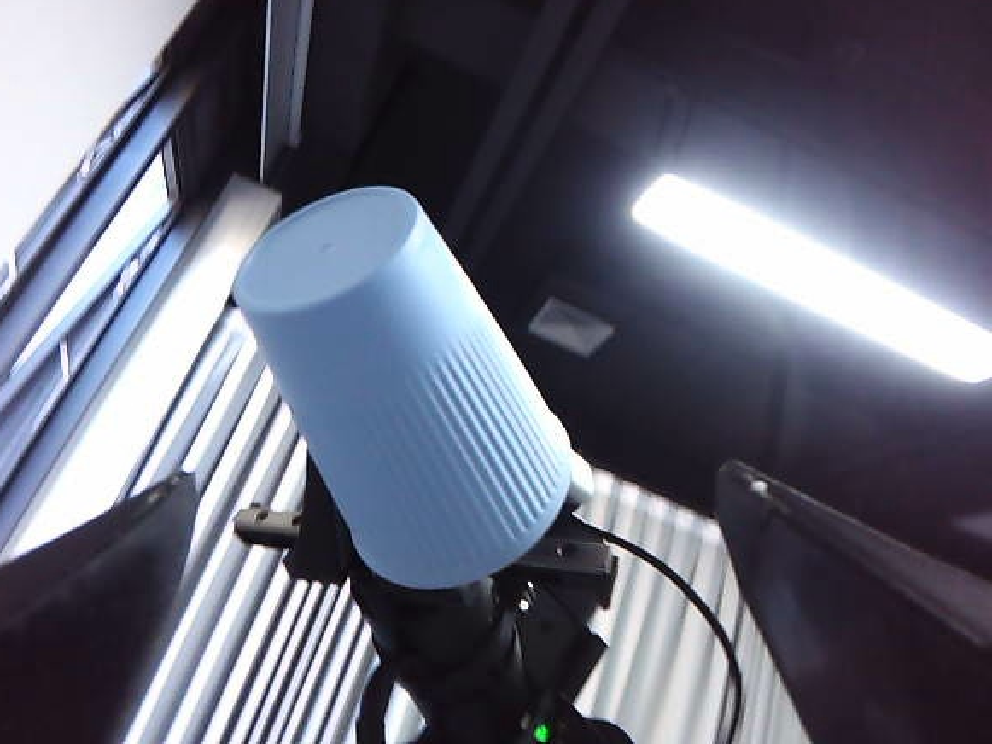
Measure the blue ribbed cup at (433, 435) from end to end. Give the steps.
Actual span ≈ 12.9 cm
Edge pixels: (317, 202), (499, 566)
Span in the image = √((499 − 317)² + (566 − 202)²) = 407 px
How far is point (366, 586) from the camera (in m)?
0.337
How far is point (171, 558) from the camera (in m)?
0.120
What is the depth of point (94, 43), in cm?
147.0
